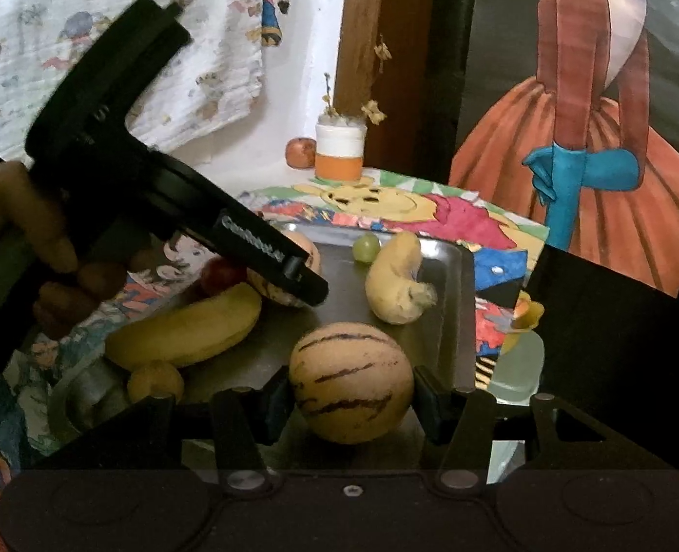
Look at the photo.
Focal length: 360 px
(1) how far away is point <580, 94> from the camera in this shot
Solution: The depth is 538 millimetres.
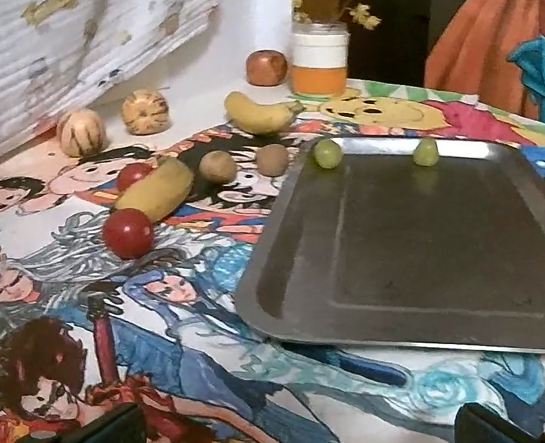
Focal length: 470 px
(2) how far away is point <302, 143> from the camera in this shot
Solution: The depth is 482 millimetres.
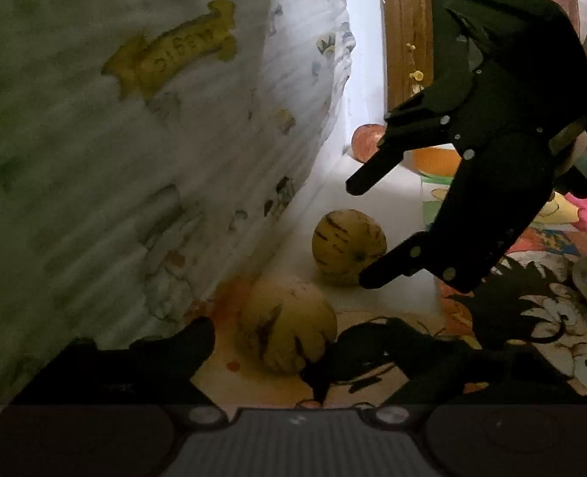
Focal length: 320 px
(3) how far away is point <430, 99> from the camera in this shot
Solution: The depth is 199 millimetres.
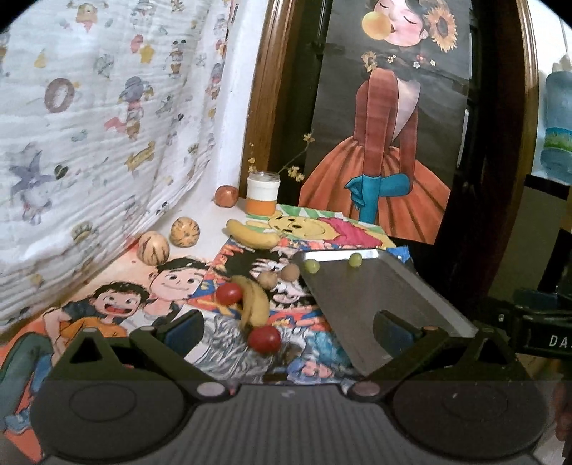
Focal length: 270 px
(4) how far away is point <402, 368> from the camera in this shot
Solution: The depth is 66 millimetres.
